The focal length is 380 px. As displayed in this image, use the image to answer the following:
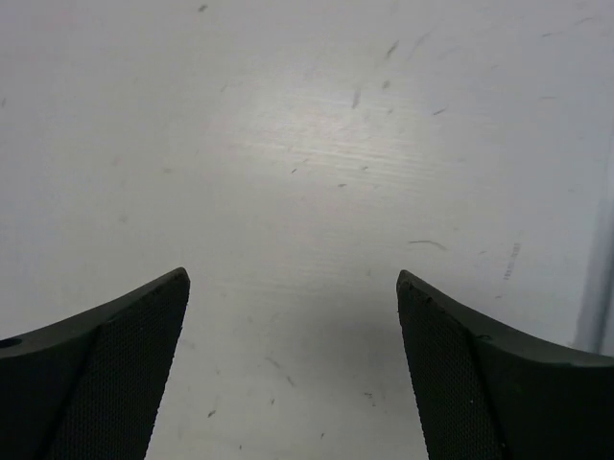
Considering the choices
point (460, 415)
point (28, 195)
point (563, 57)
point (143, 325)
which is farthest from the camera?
point (28, 195)

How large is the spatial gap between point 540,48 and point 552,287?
172 millimetres

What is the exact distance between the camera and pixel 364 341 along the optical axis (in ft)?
1.007

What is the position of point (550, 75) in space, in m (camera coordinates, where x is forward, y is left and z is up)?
(0.264, -0.173, 0.114)

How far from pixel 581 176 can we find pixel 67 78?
1.417 ft

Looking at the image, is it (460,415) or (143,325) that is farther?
(143,325)

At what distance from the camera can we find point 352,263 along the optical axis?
0.303m

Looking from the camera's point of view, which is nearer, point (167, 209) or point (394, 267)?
point (394, 267)

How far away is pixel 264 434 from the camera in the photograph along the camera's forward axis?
33.2 cm

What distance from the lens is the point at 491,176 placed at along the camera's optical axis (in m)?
0.277

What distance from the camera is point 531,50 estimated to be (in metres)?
0.264

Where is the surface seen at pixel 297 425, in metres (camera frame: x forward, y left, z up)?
(0.325, 0.008, -0.166)

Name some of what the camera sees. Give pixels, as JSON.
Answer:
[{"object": "table edge strip", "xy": [600, 278]}]

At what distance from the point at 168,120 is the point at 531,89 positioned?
0.286 meters

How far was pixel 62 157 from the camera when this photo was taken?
1.132 ft

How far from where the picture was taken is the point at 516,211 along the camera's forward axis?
276 millimetres

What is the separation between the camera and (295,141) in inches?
11.89

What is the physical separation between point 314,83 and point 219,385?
271 mm
